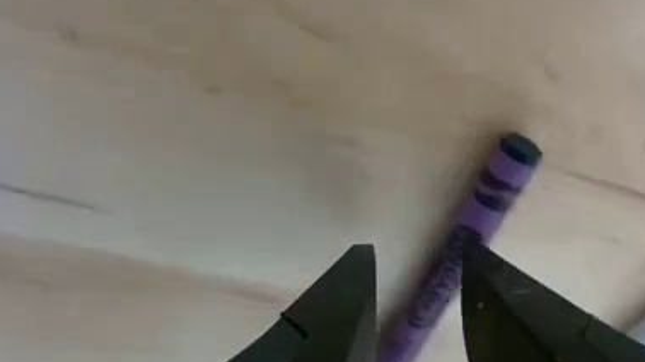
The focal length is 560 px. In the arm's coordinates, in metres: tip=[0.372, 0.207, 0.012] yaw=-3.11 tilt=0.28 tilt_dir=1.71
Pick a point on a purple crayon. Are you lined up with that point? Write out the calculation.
Purple crayon: at (476, 221)
Where the gripper would land: (425, 238)
Gap right in the picture ≈ 0.010 m
Gap up in the picture ≈ 0.006 m
Picture right, in the arm's axes = (cos(yaw), sin(yaw)) = (cos(-3.11), sin(-3.11)) = (-1.000, -0.032)
Picture up, in the arm's axes = (-sin(yaw), cos(yaw)) = (0.032, -1.000)
Move = gap right × picture right + gap up × picture up = 0.010 × (-1.000, -0.032) + 0.006 × (0.032, -1.000) = (-0.010, -0.006) m
Goal = tip + move = (0.372, 0.207) + (-0.010, -0.006) = (0.362, 0.201) m
Distance to move = √((-0.010)² + (-0.006)²) = 0.012 m
Lined up (within 0.02 m)? 0.012 < 0.02, so yes
